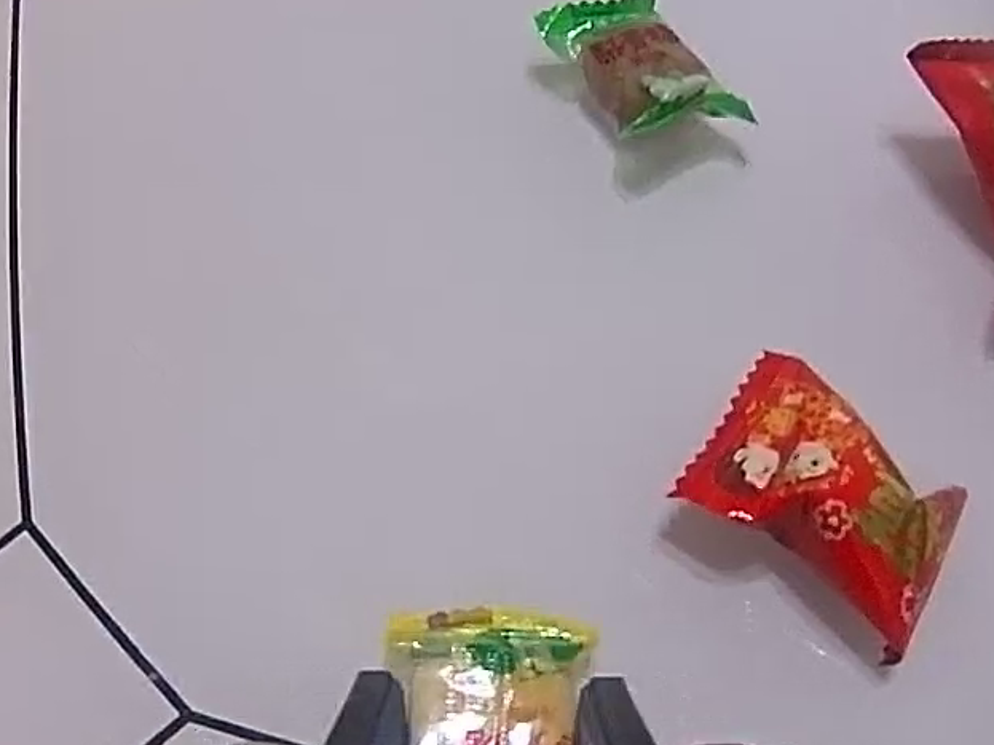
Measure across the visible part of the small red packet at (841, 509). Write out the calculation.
True size ≈ 4.4 cm
Edges: (721, 417), (935, 581)
Apparent size = √((935 − 721)² + (581 − 417)²) = 270 px
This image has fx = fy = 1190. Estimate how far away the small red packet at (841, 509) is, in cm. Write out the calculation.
Depth = focal length × true size ÷ apparent size = 1190 × 4.4 ÷ 270 = 19.4 cm
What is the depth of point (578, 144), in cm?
24.4
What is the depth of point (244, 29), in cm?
25.9
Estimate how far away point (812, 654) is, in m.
0.186
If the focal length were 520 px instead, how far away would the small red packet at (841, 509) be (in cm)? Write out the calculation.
Depth = focal length × true size ÷ apparent size = 520 × 4.4 ÷ 270 = 8.5 cm
